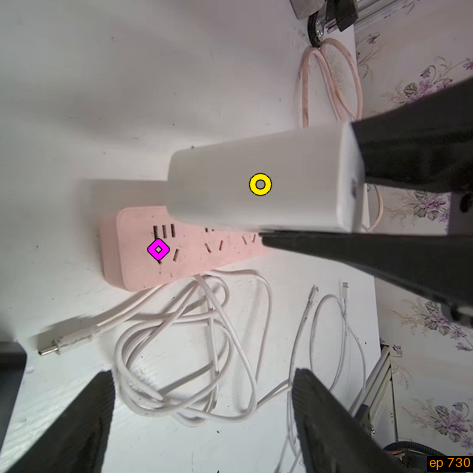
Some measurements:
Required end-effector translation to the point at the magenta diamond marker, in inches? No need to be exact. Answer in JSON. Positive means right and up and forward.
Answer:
{"right_in": -1, "up_in": 0, "forward_in": 3}
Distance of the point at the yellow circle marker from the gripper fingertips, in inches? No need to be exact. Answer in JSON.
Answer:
{"value_in": 3}
